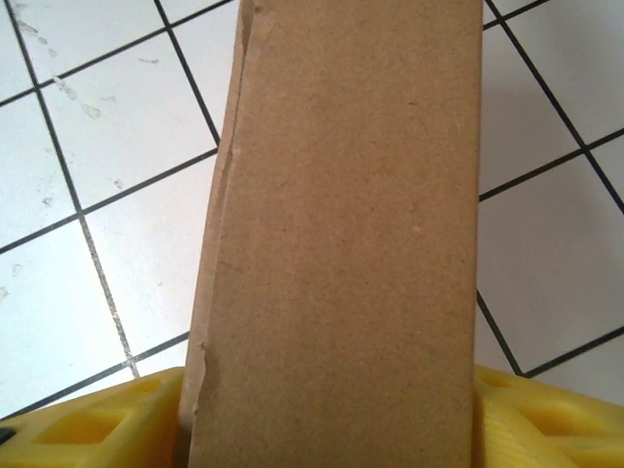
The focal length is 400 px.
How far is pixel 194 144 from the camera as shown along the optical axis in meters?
0.255

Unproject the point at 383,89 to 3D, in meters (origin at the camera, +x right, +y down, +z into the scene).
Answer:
(0.013, -0.026, 0.072)

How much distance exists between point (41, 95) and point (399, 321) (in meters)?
0.307

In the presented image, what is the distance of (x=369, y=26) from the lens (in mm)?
75

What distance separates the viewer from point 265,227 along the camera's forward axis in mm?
68

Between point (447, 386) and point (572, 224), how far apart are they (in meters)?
0.213

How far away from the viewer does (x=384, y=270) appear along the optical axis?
2.61 inches

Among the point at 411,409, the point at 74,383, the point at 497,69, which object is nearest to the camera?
the point at 411,409

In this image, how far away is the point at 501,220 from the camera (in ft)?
0.764

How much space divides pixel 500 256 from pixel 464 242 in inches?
7.15

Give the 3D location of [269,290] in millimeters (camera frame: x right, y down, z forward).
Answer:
(-7, 9, 66)

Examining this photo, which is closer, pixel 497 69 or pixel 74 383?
pixel 74 383

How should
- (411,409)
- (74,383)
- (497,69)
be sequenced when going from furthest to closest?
(497,69) > (74,383) > (411,409)

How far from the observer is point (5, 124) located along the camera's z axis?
267 millimetres

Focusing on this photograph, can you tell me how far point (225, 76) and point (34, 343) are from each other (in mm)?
207

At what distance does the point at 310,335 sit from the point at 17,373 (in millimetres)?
255

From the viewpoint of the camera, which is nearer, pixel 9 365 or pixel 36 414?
pixel 36 414

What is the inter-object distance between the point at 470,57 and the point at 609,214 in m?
0.212

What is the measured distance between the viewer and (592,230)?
22.8cm

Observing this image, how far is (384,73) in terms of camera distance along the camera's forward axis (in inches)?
2.88

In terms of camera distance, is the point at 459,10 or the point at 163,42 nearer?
the point at 459,10

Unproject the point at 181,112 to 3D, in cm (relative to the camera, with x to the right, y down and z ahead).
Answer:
(-8.6, -8.0, 26.0)

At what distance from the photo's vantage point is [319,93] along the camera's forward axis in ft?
0.237
